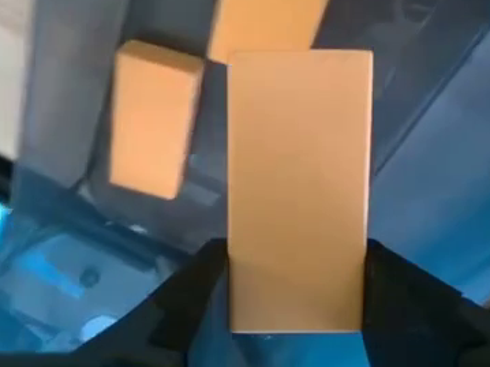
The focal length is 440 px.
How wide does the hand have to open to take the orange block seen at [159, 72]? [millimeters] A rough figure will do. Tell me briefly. Something like 34 mm.
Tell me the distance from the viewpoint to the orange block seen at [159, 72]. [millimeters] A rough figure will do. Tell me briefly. The depth is 171 mm.
